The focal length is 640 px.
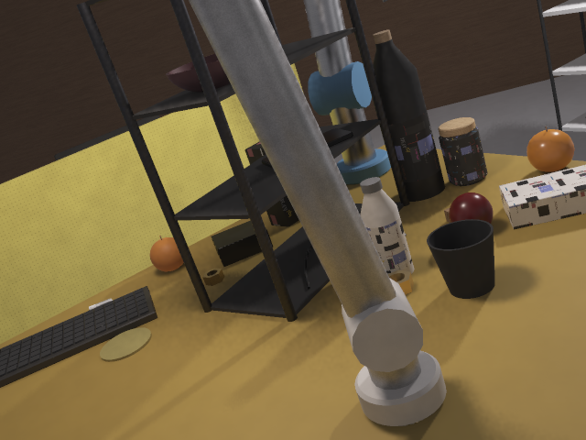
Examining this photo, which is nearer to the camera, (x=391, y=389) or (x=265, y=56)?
(x=265, y=56)

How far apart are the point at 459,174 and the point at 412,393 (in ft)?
2.044

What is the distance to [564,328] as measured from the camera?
0.731 meters

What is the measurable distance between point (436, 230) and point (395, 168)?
0.317 metres

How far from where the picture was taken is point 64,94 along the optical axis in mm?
5144

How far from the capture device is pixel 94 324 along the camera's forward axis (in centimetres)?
111.5

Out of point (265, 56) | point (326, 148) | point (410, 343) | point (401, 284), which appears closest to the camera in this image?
point (265, 56)

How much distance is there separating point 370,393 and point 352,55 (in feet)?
13.523

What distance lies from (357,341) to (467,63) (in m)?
4.133

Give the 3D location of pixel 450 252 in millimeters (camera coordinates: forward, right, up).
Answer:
(815, 200, -41)

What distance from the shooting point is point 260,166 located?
1112 mm

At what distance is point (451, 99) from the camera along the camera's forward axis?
4.545 meters

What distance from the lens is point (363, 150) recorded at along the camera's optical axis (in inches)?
54.84

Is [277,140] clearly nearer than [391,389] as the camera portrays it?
Yes

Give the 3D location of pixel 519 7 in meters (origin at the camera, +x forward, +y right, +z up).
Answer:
(4.213, 1.485, 1.389)

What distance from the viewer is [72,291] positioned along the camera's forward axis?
1.583 m

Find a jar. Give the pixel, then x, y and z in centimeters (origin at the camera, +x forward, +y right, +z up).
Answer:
(462,151), at (116.9, 30.9, 12.4)

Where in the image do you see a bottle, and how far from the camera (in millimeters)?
(385, 226), 921 millimeters

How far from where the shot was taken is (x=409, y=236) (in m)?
1.080
